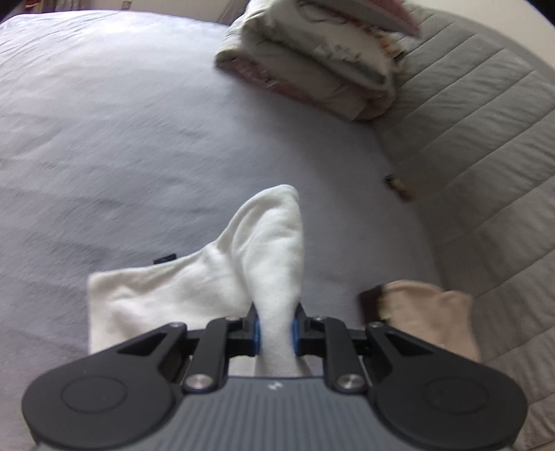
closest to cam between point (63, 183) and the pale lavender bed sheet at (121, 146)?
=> Point (63, 183)
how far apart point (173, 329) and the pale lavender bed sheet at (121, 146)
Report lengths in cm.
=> 35.2 centimeters
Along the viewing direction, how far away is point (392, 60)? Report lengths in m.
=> 0.730 meters
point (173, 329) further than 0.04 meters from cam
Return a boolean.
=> True
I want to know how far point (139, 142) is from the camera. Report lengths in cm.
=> 34.2 centimeters
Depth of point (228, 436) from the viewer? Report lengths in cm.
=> 4.5 centimeters
